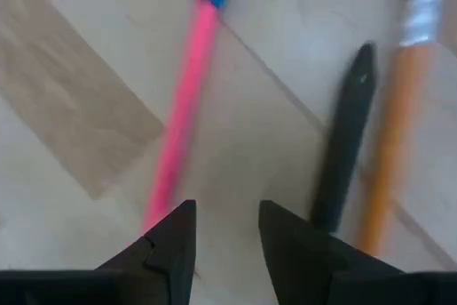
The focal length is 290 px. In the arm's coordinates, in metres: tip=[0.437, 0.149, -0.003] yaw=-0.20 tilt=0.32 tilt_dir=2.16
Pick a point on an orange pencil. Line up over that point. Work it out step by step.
Orange pencil: pixel (397, 133)
Spot straight below the gripper: (230, 206)
Gap right in the picture ≈ 0.057 m
Gap up in the picture ≈ 0.030 m
Picture right, in the arm's axes = (cos(yaw), sin(yaw)) = (cos(-0.20), sin(-0.20)) = (0.980, -0.199)
Picture up, in the arm's axes = (-sin(yaw), cos(yaw)) = (0.199, 0.980)
Move = gap right × picture right + gap up × picture up = 0.057 × (0.980, -0.199) + 0.030 × (0.199, 0.980) = (0.062, 0.018) m
Goal = tip + move = (0.437, 0.149) + (0.062, 0.018) = (0.499, 0.167) m
Distance to move = √(0.062² + 0.018²) = 0.065 m
Lined up already (within 0.02 m)? 0.065 ≥ 0.02, so no
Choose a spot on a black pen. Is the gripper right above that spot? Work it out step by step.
Black pen: pixel (345, 133)
Spot straight below the gripper: (230, 206)
Gap right in the picture ≈ 0.040 m
Gap up in the picture ≈ 0.030 m
Picture right, in the arm's axes = (cos(yaw), sin(yaw)) = (cos(-0.20), sin(-0.20)) = (0.980, -0.199)
Picture up, in the arm's axes = (-sin(yaw), cos(yaw)) = (0.199, 0.980)
Move = gap right × picture right + gap up × picture up = 0.040 × (0.980, -0.199) + 0.030 × (0.199, 0.980) = (0.045, 0.021) m
Goal = tip + move = (0.437, 0.149) + (0.045, 0.021) = (0.482, 0.170) m
Distance to move = √(0.045² + 0.021²) = 0.050 m
Lined up (within 0.02 m)? 0.050 ≥ 0.02, so no
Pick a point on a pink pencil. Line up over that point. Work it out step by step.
Pink pencil: pixel (179, 106)
Spot straight below the gripper: (230, 206)
Gap right in the picture ≈ -0.021 m
Gap up in the picture ≈ 0.040 m
Picture right, in the arm's axes = (cos(yaw), sin(yaw)) = (cos(-0.20), sin(-0.20)) = (0.980, -0.199)
Picture up, in the arm's axes = (-sin(yaw), cos(yaw)) = (0.199, 0.980)
Move = gap right × picture right + gap up × picture up = -0.021 × (0.980, -0.199) + 0.040 × (0.199, 0.980) = (-0.013, 0.043) m
Goal = tip + move = (0.437, 0.149) + (-0.013, 0.043) = (0.424, 0.192) m
Distance to move = √((-0.013)² + 0.043²) = 0.045 m
Lined up already (within 0.02 m)? 0.045 ≥ 0.02, so no
